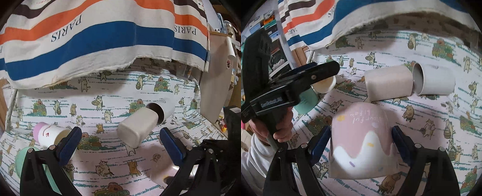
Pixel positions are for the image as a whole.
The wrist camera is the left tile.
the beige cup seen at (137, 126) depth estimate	198 mm
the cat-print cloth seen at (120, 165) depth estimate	166 mm
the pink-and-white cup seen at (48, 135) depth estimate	128 mm
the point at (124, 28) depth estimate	155 mm
